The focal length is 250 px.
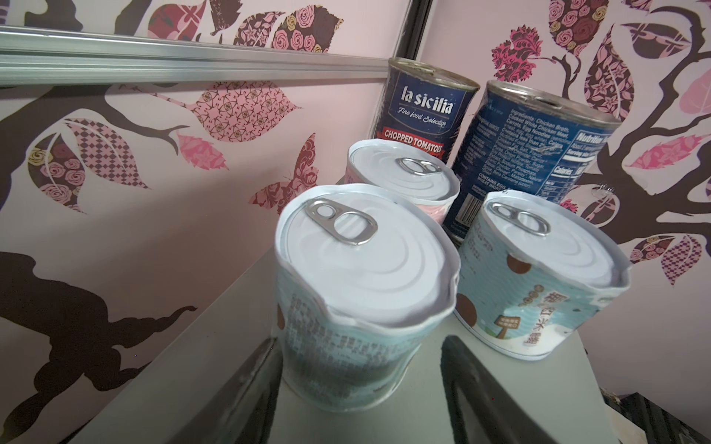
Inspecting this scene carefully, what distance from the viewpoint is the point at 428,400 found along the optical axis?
117 millimetres

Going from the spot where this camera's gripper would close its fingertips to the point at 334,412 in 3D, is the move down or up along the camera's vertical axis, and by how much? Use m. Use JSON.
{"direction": "down", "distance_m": 0.029}

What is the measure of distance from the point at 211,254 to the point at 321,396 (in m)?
0.39

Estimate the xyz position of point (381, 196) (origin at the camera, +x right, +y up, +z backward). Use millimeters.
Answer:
(11, 7, -129)

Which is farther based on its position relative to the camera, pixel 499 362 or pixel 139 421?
pixel 499 362

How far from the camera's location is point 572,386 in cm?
13.8

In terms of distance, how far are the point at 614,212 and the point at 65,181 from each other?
0.78m

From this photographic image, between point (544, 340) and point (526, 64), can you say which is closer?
point (544, 340)

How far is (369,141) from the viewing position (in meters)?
0.18

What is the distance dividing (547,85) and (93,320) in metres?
0.77

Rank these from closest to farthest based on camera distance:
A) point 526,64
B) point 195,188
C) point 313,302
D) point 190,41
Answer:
1. point 313,302
2. point 190,41
3. point 195,188
4. point 526,64

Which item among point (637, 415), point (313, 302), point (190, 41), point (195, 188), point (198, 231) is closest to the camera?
point (313, 302)

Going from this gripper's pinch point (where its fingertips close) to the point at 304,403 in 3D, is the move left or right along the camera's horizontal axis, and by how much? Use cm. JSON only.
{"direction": "left", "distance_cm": 2.3}

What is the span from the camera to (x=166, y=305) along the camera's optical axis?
1.263 feet

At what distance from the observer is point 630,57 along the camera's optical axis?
1.262ft

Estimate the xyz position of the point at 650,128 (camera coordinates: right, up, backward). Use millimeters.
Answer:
(466, 124, -398)

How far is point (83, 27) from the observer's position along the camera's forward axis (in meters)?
0.20

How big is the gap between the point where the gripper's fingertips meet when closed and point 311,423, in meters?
0.04

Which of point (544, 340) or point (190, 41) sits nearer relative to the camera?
point (544, 340)

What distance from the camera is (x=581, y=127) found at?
0.14 m

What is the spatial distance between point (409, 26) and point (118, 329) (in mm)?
701

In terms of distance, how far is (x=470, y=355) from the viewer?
81 mm

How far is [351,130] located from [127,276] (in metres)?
0.46

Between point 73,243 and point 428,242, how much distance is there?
36.8 cm

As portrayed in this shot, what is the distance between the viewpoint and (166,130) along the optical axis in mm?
284

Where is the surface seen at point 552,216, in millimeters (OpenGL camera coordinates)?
(118, -3, -152)

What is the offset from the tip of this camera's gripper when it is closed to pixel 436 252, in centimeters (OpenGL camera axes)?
(3.4, 3.5, -1.3)
